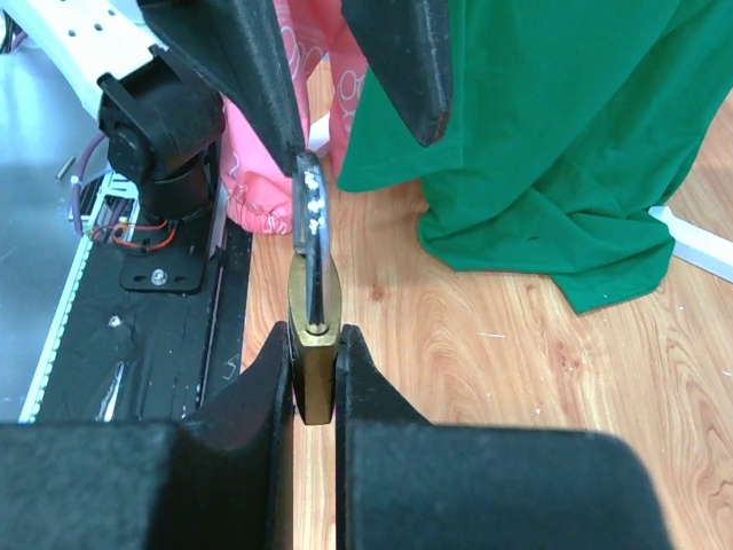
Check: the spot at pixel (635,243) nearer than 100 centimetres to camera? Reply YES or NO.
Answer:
YES
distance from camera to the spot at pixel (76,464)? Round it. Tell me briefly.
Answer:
Roughly 3 centimetres.
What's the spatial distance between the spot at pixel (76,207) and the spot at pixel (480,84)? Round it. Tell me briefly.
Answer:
Straight line: 38 centimetres.
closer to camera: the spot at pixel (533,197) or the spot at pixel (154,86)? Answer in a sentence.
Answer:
The spot at pixel (154,86) is in front.
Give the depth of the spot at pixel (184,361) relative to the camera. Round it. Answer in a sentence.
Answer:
It's roughly 39 centimetres from the lens.
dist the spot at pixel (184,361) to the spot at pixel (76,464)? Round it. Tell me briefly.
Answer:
Straight line: 38 centimetres.
